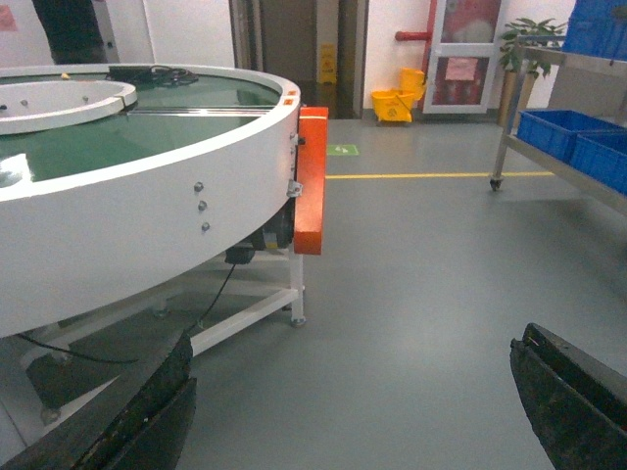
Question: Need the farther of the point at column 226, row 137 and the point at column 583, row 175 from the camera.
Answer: The point at column 583, row 175 is further away.

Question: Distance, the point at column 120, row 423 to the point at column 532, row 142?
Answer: Just about 8.7 feet.

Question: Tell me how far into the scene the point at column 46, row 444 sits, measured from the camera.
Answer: I'd say 0.2 feet.

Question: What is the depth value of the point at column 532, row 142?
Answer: 7.6 feet, roughly.

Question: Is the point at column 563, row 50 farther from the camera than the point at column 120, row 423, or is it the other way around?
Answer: I think the point at column 563, row 50.

